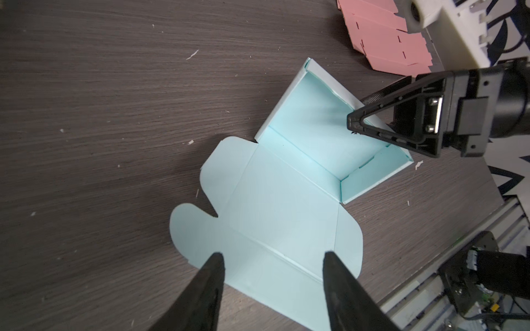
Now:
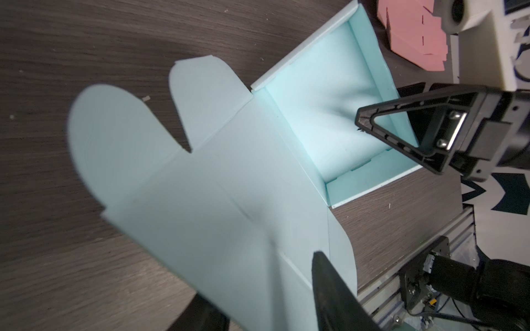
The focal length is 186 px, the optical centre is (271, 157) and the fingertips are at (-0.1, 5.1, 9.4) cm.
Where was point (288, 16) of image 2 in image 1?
[280, 67]
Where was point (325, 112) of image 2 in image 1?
[323, 124]
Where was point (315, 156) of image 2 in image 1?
[324, 163]
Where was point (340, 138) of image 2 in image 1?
[340, 143]
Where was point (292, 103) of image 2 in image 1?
[294, 126]
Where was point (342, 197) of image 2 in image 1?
[354, 193]
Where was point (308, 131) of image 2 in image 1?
[310, 145]
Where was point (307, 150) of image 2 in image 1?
[316, 159]
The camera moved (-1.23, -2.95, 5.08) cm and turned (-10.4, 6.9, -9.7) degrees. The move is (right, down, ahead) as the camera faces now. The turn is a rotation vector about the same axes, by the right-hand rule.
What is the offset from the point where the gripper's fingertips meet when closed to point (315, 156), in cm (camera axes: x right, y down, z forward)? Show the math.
In image 1: (324, 163)
Lens distortion: small, but non-square pixels can throw off triangulation
Depth ≈ 22.7 cm
Right of the camera = (x - centre x) × depth / focal length = (315 - 271) × 22.7 / 186 = 5.4 cm
Down from the camera = (y - centre y) × depth / focal length = (156 - 157) × 22.7 / 186 = -0.1 cm
Offset = (right, down, depth) - fingertips = (5.4, -0.1, 22.7) - (-0.1, 5.1, 9.4) = (5.5, -5.2, 13.3) cm
Between the fingers? no
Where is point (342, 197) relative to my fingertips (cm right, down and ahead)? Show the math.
In image 1: (354, 193)
Lens distortion: small
Corrected for the turn = (354, 193) rotated by (10.4, -6.9, 9.7) degrees = (323, 169)
Parallax in y = 169 - 197 = -28 px
Pixels from centre = 169 - 157 = 12 px
Depth = (focal length × move down - pixels from centre × move ahead) / parallax = (186 × (-2.95) - 12 × 5.08) / (-28) = (-548.7 - 60.96) / (-28) = -609.66 / (-28) = 21.8 cm
Right of the camera ≈ 8.3 cm
Down from the camera ≈ 4.4 cm
Offset = (right, down, depth) - fingertips = (8.3, 4.4, 21.8) - (-0.1, 5.1, 9.4) = (8.4, -0.7, 12.4) cm
Between the fingers? no
